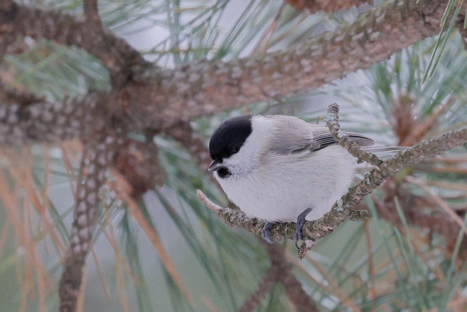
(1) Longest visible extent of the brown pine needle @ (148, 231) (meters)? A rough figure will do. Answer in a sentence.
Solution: The actual length of the brown pine needle @ (148, 231) is close to 0.09 meters.
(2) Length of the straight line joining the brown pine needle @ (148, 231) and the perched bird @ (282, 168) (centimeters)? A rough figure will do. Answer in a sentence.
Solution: The vector from the brown pine needle @ (148, 231) to the perched bird @ (282, 168) has a length of 9 centimeters.
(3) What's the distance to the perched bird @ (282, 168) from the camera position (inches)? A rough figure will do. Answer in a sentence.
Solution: The estimated depth of the perched bird @ (282, 168) from the camera is 14 inches.
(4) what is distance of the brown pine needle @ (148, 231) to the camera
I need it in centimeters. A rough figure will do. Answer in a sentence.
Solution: The camera sees the brown pine needle @ (148, 231) at a depth of 39 centimeters.
